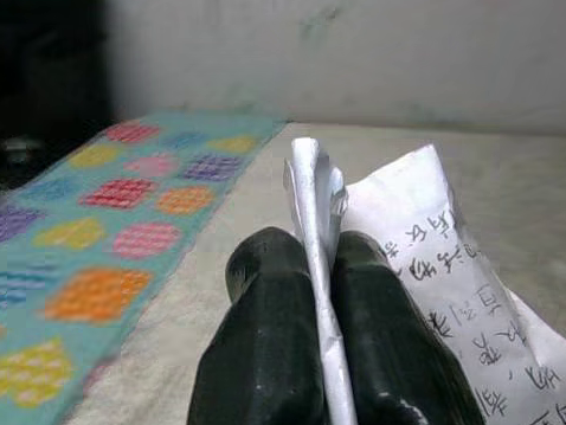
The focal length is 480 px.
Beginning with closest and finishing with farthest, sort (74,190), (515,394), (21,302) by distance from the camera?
(515,394), (21,302), (74,190)

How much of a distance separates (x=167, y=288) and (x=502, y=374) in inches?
27.88

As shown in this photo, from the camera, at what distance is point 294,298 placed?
0.07 meters

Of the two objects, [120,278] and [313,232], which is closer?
[313,232]

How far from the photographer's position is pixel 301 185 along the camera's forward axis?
0.09 meters

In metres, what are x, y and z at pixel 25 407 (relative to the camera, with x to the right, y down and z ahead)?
(-0.310, 0.235, 0.563)

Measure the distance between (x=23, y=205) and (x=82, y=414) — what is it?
62.7 centimetres

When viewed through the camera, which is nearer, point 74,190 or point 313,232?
point 313,232

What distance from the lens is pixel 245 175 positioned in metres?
1.14

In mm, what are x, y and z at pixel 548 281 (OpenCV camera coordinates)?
(417, 108, 760)

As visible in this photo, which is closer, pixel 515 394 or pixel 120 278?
pixel 515 394

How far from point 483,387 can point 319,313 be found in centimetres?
5.9

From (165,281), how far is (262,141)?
0.63m

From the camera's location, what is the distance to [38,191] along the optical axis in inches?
42.61

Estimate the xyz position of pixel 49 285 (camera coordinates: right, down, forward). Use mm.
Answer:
(-386, 122, 782)

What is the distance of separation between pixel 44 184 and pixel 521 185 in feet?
3.52

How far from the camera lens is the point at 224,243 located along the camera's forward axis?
2.884 feet

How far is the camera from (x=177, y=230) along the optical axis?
927mm

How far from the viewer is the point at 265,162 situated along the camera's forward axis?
3.960 ft

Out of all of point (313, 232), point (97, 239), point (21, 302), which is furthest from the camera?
point (97, 239)

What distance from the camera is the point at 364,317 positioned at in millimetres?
68

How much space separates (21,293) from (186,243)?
0.28 metres

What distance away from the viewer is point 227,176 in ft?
3.71
